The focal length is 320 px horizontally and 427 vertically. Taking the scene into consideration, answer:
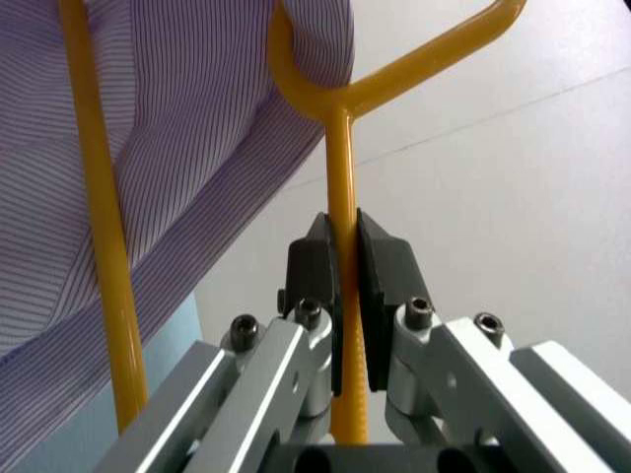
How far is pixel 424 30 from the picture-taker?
87.4cm

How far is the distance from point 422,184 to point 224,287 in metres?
0.479

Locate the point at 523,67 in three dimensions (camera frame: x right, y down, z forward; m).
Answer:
(0.542, -0.329, 0.809)

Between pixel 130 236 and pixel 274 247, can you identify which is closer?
pixel 130 236

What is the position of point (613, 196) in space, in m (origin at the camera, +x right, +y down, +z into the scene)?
(0.730, -0.077, 0.762)

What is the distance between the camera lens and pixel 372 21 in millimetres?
869

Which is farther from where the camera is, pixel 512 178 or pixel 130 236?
pixel 512 178

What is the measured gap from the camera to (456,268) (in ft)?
2.296

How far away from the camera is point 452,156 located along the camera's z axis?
77.9 centimetres

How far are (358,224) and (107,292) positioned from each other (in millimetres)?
99

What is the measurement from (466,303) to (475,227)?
14.2 centimetres

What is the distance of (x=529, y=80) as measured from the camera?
31.65 inches

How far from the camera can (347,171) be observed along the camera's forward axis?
0.403ft

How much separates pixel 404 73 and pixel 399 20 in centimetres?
87.8

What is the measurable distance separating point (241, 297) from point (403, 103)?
20.89 inches

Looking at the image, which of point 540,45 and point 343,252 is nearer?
point 343,252

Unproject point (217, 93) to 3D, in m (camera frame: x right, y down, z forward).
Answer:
(-0.043, -0.050, 0.146)

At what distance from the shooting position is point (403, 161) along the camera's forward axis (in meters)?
0.762

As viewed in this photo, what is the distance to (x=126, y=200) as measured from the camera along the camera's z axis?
0.137m

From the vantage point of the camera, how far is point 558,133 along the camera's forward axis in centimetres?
77.9

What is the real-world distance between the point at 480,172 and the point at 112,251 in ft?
2.697
